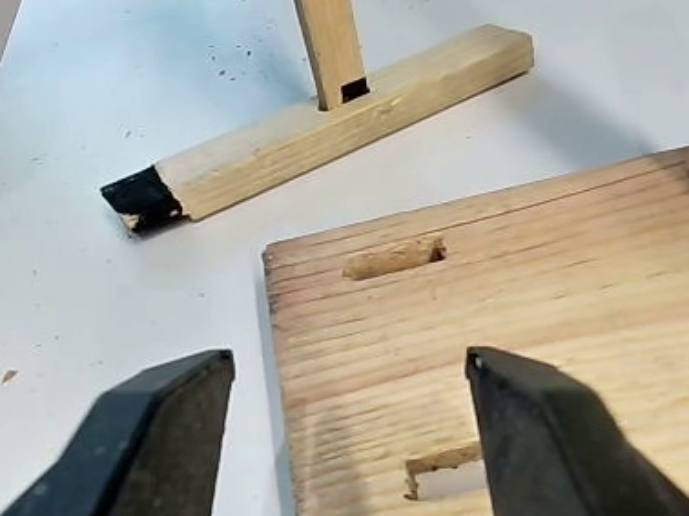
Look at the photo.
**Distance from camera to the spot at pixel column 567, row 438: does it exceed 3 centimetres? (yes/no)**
Yes.

